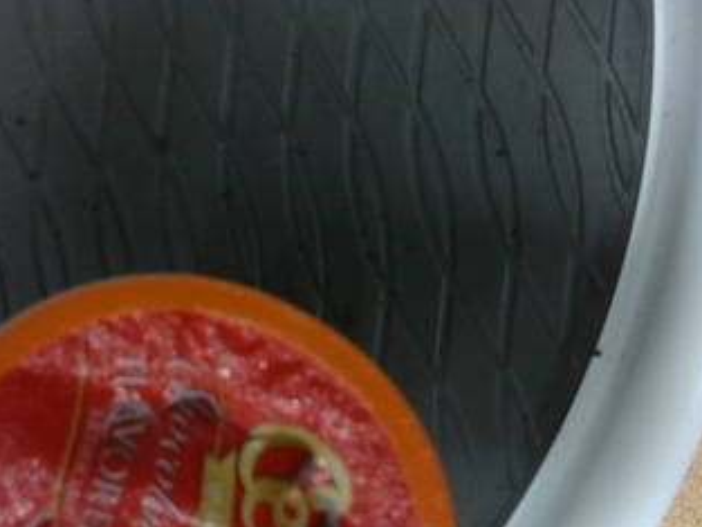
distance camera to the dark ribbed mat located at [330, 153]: 108 millimeters
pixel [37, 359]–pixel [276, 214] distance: 50 millimeters
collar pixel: Collar not found
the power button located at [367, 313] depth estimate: No power button in view
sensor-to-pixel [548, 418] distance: 106 millimeters
